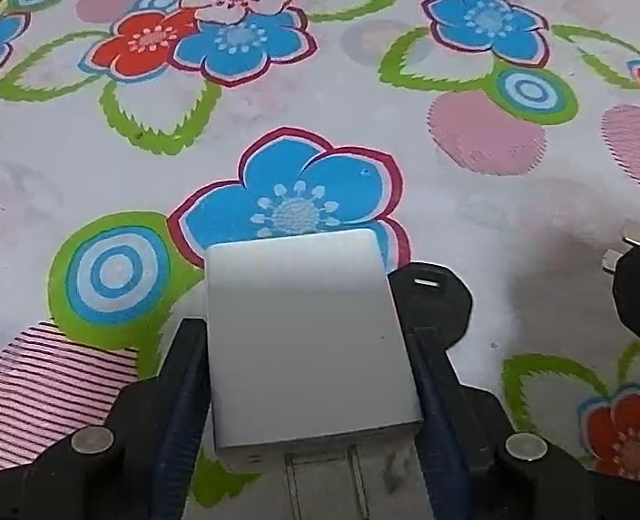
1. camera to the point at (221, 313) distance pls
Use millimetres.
110 millimetres.
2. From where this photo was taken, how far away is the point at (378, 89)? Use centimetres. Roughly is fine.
25 centimetres.
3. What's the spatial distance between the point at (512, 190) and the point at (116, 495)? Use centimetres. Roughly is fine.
18 centimetres.
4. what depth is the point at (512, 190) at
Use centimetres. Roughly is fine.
21 centimetres.
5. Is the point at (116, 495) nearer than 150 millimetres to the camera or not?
Yes.
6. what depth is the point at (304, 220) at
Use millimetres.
200 millimetres.
